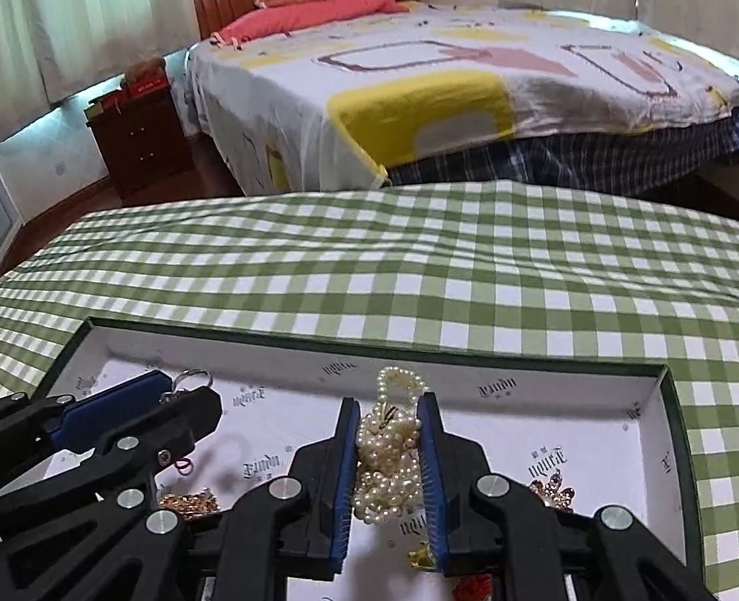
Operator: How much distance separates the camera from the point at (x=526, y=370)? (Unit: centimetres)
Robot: The camera is 15.9 cm from the point at (x=526, y=370).
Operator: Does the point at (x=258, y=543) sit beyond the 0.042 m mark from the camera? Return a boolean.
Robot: true
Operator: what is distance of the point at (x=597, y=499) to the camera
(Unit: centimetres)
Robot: About 13.6 cm.
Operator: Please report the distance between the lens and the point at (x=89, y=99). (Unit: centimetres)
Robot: Roughly 163.8 cm from the viewpoint.
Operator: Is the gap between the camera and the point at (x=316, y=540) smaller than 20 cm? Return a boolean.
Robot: true
